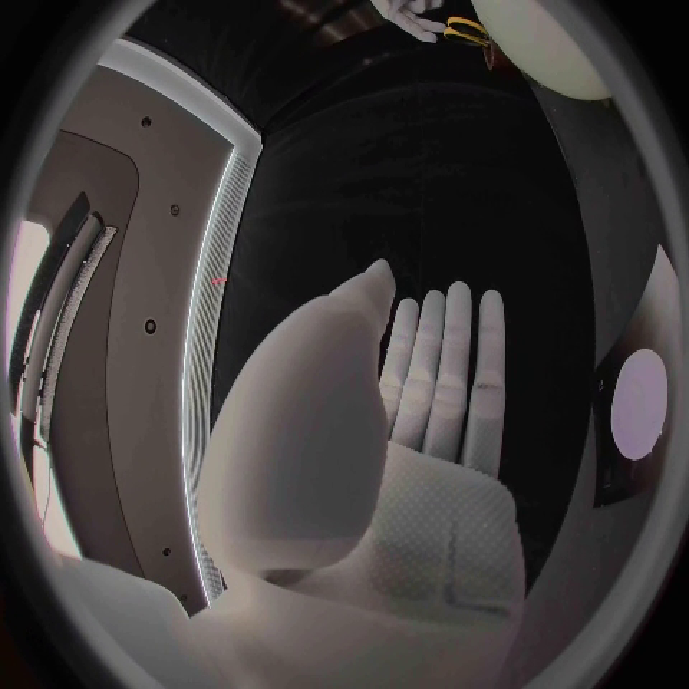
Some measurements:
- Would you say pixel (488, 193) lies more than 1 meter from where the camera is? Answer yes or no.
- no
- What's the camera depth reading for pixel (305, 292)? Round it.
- 0.84 meters
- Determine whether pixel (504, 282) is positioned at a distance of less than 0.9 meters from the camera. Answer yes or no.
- yes
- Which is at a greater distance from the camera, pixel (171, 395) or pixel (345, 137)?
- pixel (171, 395)
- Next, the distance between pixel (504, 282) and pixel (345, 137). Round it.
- 0.93 meters
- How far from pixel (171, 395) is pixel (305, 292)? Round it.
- 1.24 meters
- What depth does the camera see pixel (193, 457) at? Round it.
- 1.20 meters
